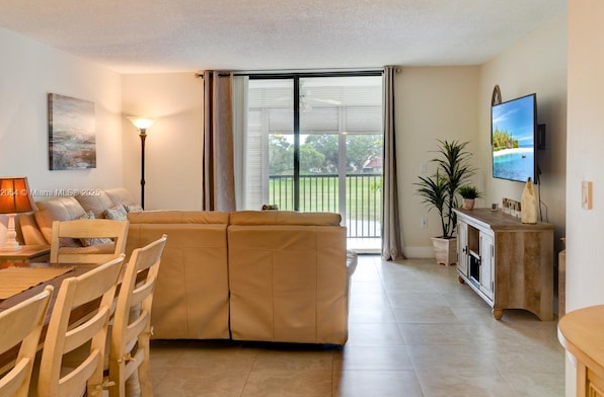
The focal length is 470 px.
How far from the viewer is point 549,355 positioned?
3030mm

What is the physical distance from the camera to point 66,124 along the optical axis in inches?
195

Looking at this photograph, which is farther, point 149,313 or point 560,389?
point 560,389

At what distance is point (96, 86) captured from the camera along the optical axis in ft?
18.7

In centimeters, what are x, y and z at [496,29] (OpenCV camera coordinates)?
(182, -158, 436)

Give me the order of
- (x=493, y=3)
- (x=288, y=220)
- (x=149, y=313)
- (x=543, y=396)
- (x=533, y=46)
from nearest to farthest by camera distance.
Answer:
1. (x=149, y=313)
2. (x=543, y=396)
3. (x=288, y=220)
4. (x=493, y=3)
5. (x=533, y=46)

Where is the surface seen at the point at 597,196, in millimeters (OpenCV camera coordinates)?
(1149, -6, 1821)

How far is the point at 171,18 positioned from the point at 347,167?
10.8 feet

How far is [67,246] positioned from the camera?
403 cm

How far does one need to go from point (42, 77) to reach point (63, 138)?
2.10 ft

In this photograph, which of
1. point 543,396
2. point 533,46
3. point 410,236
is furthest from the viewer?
point 410,236

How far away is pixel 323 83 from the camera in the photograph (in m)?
6.46

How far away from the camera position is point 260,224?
3026 millimetres

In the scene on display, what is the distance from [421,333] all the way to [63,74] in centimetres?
443

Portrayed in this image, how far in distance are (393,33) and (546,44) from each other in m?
1.35

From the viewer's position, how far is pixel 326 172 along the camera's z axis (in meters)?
6.47

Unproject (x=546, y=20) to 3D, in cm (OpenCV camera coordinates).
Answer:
(214, -155, 407)

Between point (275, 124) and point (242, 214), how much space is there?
355 centimetres

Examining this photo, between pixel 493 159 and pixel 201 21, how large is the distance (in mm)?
3299

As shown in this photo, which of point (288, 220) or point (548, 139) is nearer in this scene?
point (288, 220)

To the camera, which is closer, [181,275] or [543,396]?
[543,396]

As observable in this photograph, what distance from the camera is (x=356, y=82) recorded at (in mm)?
6525

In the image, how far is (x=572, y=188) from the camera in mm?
2027
